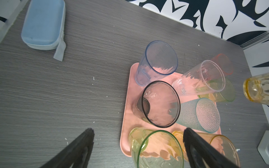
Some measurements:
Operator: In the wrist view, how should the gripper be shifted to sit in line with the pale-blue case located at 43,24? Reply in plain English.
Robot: Approximately 25.5 cm to the left and 9.9 cm up.
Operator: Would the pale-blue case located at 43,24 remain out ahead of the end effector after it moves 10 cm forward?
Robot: Yes
